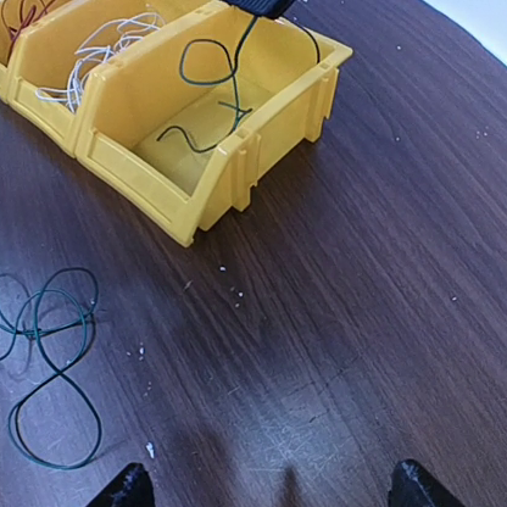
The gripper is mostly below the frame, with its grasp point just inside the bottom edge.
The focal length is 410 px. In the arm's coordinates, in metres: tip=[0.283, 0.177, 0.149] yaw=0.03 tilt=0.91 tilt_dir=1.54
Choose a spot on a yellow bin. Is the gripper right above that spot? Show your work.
Yellow bin: at (296, 88)
Spot straight below the gripper: (256, 478)
Error right in the picture ≈ 0.025 m
Error up in the picture ≈ 0.221 m
Picture right, in the arm's axes = (cos(yaw), sin(yaw)) = (cos(0.03), sin(0.03)) = (1.000, 0.030)
Picture up, in the arm's axes = (-sin(yaw), cos(yaw)) = (-0.030, 1.000)
Move = error right × picture right + error up × picture up = 0.025 × (1.000, 0.030) + 0.221 × (-0.030, 1.000) = (0.018, 0.222) m
Target = tip + move = (0.283, 0.177) + (0.018, 0.222) = (0.301, 0.399) m
Distance to move = √(0.018² + 0.222²) = 0.223 m
Lined up (within 0.02 m)? 0.223 ≥ 0.02, so no
